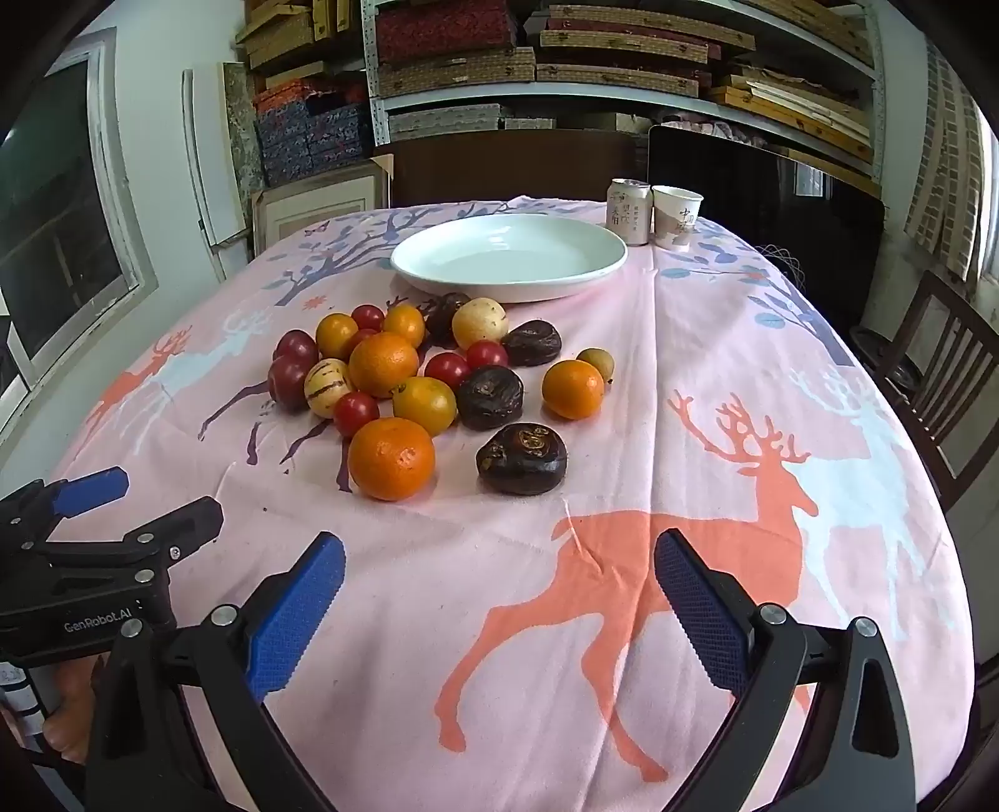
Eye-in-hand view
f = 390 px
> Could you check which is nearer to the camera, the dark brown fruit at pixel [536, 342] or the drink can at pixel [629, 198]?
Options: the drink can | the dark brown fruit
the dark brown fruit
> distance the paper cup at pixel [674, 204] and the white plate at pixel [504, 258]
Options: 449 millimetres | 240 millimetres
240 millimetres
> How wide must the gripper open to fit around the dark brown fruit at pixel [536, 342]?
Options: 100 millimetres | 63 millimetres | 40 millimetres | 158 millimetres
40 millimetres
